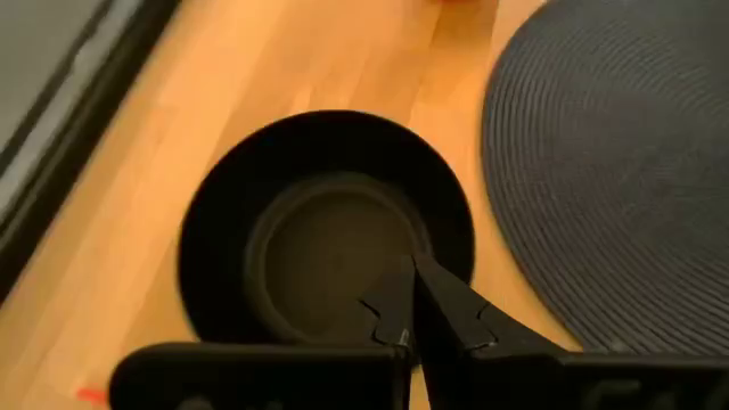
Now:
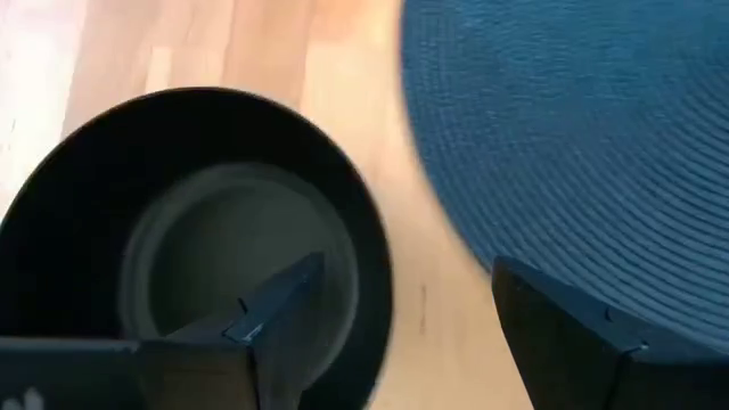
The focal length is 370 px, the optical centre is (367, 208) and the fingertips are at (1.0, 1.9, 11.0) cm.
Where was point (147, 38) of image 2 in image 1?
[295, 81]
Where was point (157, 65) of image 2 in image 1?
[299, 100]
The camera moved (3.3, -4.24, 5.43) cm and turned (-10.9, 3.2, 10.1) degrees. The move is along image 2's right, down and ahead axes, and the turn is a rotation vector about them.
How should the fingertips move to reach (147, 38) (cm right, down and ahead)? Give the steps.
Same point in image 1: (295, 81)
Lens distortion: small
With the camera's turn undone = (295, 81) rotated by (10.9, -3.2, -10.1) degrees = (236, 12)
Shift in x = 236 - 147 = 89 px
Pixels from centre = 236 - 367 = -131 px
Depth = (focal length × move right - pixels from centre × move ahead) / shift = (370 × 3.3 - (-131) × 5.43) / 89 = (1221 - (-711.33)) / 89 = 1932.33 / 89 = 21.7 cm
Right of the camera ≈ -13.1 cm
Down from the camera ≈ -10.2 cm
Offset = (right, down, depth) - fingertips = (-13.1, -10.2, 21.7) - (1.0, 1.9, 11.0) = (-14.1, -12.1, 10.7) cm
Between the fingers? no
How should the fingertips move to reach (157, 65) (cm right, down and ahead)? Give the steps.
Same point in image 1: (299, 100)
Lens distortion: small
With the camera's turn undone = (299, 100) rotated by (10.9, -3.2, -10.1) degrees = (245, 34)
Shift in x = 245 - 157 = 88 px
Pixels from centre = 245 - 367 = -122 px
Depth = (focal length × move right - pixels from centre × move ahead) / shift = (370 × 3.3 - (-122) × 5.43) / 88 = (1221 - (-662.46)) / 88 = 1883.46 / 88 = 21.4 cm
Right of the camera ≈ -12.3 cm
Down from the camera ≈ -8.4 cm
Offset = (right, down, depth) - fingertips = (-12.3, -8.4, 21.4) - (1.0, 1.9, 11.0) = (-13.3, -10.3, 10.4) cm
Between the fingers? no
